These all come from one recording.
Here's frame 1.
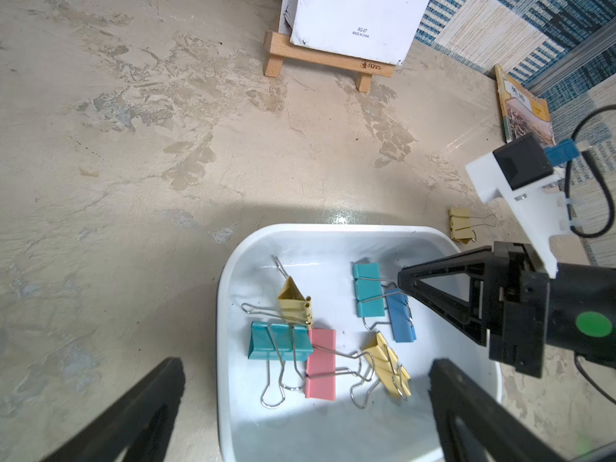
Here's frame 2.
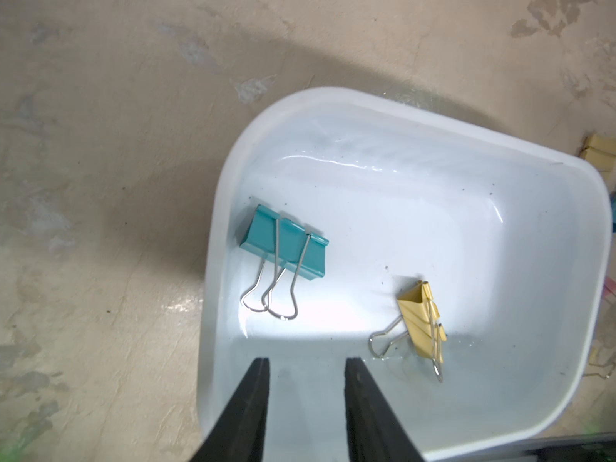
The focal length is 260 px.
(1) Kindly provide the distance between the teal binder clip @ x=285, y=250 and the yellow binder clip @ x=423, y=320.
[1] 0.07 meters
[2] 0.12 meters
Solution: 2
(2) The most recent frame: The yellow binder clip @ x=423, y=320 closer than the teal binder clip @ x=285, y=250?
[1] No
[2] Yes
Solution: 1
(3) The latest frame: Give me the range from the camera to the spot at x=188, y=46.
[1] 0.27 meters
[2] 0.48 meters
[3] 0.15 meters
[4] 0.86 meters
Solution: 3
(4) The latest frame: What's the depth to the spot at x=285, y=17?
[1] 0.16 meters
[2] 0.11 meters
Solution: 1
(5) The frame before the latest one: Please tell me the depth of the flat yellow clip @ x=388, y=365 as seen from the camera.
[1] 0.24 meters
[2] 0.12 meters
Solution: 1
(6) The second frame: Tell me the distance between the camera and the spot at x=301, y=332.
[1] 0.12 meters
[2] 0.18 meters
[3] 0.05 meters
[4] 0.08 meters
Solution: 2
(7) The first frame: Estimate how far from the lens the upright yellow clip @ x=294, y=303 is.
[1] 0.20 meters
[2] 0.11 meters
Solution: 1
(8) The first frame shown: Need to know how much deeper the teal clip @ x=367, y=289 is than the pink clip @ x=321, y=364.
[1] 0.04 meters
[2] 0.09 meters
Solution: 1
